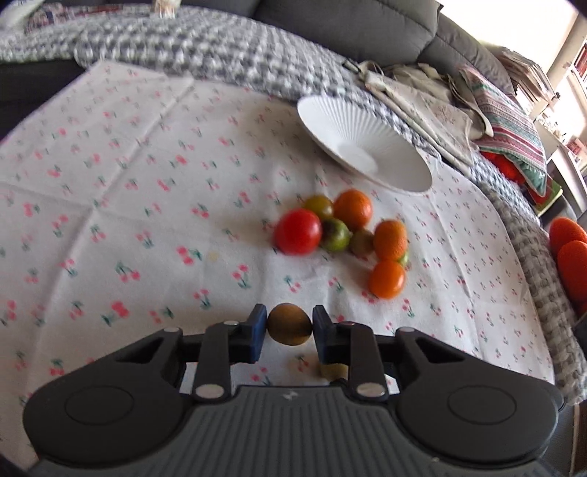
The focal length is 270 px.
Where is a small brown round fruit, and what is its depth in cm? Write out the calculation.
Location: (288, 321)
Edges: (281, 343), (298, 306)
Size in the image = √((298 - 281)² + (343 - 306)²) = 41 px
Actual size ≈ 2.2 cm
Depth = focal length × actual size / size in the image = 270 × 2.2 / 41 = 14.5 cm
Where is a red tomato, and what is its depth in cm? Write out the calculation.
Location: (298, 230)
Edges: (274, 231), (321, 231)
Size in the image = 321 - 274 = 47 px
Actual size ≈ 3.7 cm
Depth = focal length × actual size / size in the image = 270 × 3.7 / 47 = 21.3 cm
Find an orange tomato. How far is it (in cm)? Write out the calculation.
Location: (351, 207)
Edges: (338, 196), (368, 221)
Size in the image = √((368 - 338)² + (221 - 196)²) = 39 px
Actual size ≈ 3.7 cm
Depth = focal length × actual size / size in the image = 270 × 3.7 / 39 = 25.6 cm
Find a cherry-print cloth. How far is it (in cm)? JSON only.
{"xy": [145, 189], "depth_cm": 20.9}
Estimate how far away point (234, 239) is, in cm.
21.4
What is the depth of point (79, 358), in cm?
11.7
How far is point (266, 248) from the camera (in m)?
0.219
